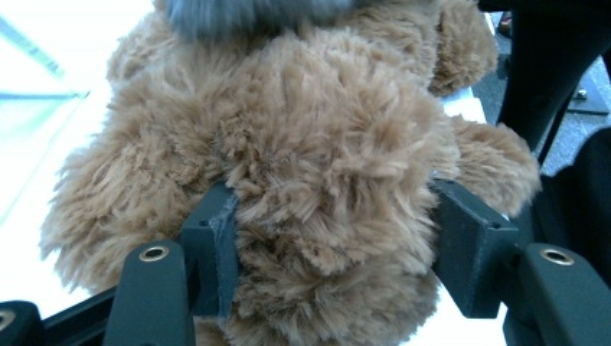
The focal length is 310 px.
<question>Find the distance between the spot at pixel (208, 211) and the camera.</question>
<answer>0.075 m</answer>
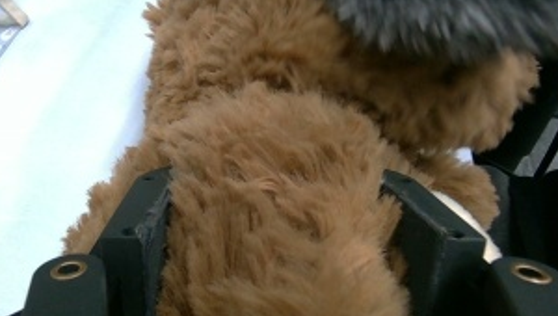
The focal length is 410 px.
<question>Find the distance between the spot at pixel (504, 149) and the camera.</question>
<answer>0.506 m</answer>
